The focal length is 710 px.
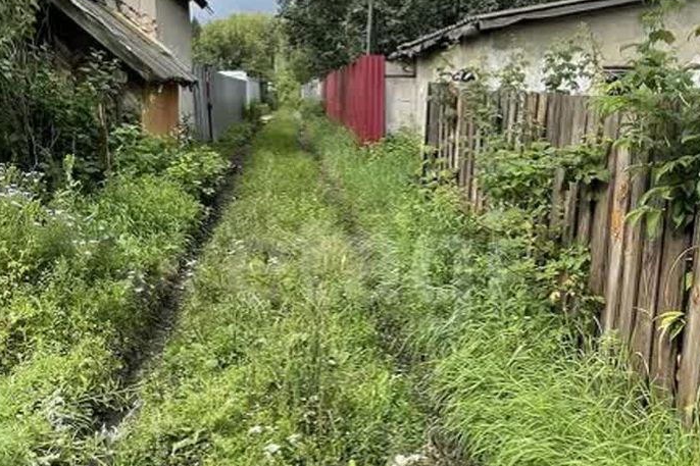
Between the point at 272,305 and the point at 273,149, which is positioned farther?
the point at 273,149

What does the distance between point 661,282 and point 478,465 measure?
3.71 ft

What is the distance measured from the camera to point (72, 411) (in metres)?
3.66

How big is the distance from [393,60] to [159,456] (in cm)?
1301

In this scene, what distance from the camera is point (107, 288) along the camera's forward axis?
5.26 m

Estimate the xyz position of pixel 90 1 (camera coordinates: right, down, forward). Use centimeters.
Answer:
(-440, -392, 1238)

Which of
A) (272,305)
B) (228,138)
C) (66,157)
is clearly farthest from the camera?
(228,138)

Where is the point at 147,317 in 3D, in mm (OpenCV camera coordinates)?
(-1550, 651, 5451)

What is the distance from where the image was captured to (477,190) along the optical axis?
19.4ft

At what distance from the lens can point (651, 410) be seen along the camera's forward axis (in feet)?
9.67

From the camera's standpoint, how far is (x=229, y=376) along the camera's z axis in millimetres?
4071

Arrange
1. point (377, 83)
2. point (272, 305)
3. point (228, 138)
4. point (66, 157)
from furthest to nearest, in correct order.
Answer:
point (228, 138)
point (377, 83)
point (66, 157)
point (272, 305)

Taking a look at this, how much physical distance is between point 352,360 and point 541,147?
66.7 inches

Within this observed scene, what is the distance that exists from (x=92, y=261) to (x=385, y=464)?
130 inches

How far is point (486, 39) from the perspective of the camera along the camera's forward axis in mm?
10733

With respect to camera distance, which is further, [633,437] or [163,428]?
[163,428]

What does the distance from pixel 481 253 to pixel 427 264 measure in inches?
16.0

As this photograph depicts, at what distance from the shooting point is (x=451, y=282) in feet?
15.3

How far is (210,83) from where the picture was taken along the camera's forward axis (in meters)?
19.0

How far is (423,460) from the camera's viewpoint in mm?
3234

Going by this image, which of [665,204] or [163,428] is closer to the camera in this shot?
[665,204]

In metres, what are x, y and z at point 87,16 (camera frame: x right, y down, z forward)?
(-3.61, -2.97, 10.04)

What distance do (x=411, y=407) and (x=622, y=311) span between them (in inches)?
48.1
